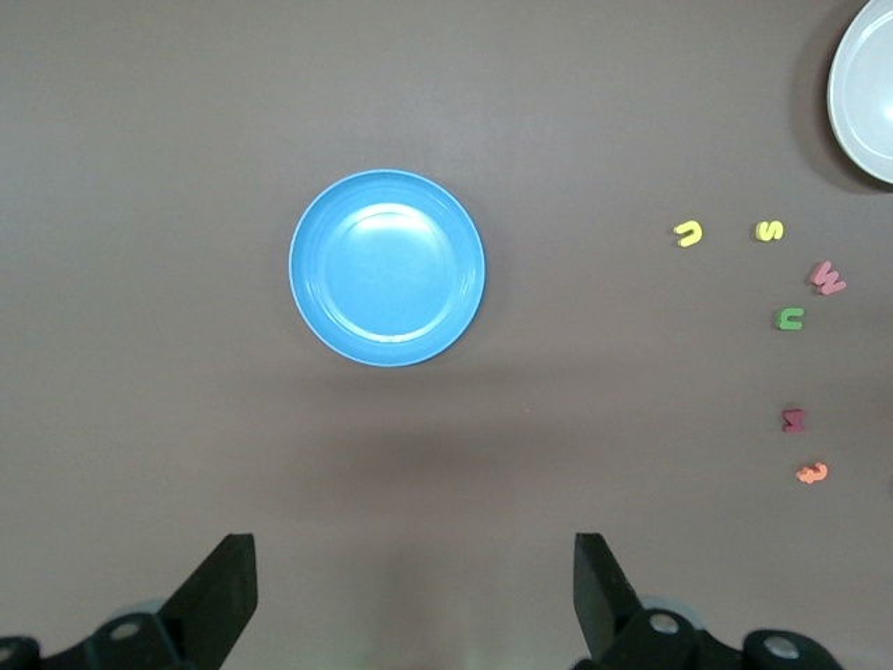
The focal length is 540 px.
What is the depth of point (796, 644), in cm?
9.4
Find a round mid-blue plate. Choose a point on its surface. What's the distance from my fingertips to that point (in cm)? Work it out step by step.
Where the fingertips would meet: at (416, 545), depth ≈ 16.4 cm
Round mid-blue plate: at (385, 258), depth ≈ 56.3 cm
Forward = object depth − fingertip depth = 56.3 − 16.4 = 39.9 cm
Right of the fingertips ≈ -5.7 cm
Down from the fingertips ≈ -14.8 cm
Distance = √(forward² + right² + down²) = √(39.9² + (-5.7)² + (-14.8)²) = 42.9 cm
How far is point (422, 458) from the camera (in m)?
0.607
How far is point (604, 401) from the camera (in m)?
0.595
